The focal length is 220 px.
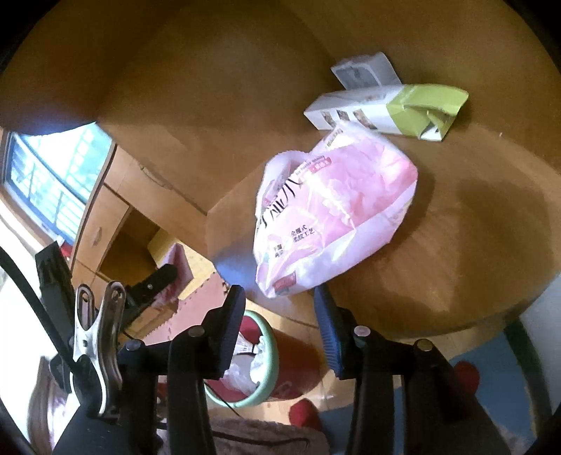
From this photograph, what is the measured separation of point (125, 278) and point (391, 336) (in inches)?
57.83

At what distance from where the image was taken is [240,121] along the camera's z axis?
0.330 m

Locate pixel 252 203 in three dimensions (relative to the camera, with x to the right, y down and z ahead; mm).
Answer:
(-43, -45, 308)

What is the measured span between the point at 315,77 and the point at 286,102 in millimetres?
69

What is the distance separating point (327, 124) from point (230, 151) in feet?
0.585

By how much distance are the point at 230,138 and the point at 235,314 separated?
330 millimetres

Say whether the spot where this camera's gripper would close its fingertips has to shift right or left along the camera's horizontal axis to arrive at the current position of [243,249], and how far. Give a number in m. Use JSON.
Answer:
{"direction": "left", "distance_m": 0.046}

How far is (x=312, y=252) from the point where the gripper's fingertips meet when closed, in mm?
33

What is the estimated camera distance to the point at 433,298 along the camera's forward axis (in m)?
0.096

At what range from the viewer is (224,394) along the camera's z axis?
0.438 meters

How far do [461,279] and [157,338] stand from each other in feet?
5.760

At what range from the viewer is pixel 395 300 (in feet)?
0.371

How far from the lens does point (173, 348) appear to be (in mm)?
64

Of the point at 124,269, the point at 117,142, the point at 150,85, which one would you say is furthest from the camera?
the point at 124,269

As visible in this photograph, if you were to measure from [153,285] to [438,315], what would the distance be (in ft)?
0.766

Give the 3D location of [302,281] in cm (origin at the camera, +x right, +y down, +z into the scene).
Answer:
(1.2, 2.7, 12.5)

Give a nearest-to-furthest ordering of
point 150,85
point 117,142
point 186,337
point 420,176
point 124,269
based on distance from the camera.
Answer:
point 186,337 < point 420,176 < point 150,85 < point 117,142 < point 124,269

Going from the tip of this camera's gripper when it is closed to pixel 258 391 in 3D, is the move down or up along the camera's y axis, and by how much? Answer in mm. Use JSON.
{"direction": "down", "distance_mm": 277}

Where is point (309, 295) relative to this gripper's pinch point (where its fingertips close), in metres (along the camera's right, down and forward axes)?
(0.020, 0.009, 0.027)

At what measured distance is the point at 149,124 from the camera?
0.963 ft

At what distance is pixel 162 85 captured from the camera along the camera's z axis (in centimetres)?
25.5

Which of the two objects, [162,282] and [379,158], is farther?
[162,282]

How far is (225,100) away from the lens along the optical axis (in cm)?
30.1

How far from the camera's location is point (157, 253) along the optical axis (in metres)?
1.324

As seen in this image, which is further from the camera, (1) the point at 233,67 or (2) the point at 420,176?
(1) the point at 233,67

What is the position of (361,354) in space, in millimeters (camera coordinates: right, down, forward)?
(30, 45, 68)

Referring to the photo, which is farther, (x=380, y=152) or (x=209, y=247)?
(x=209, y=247)
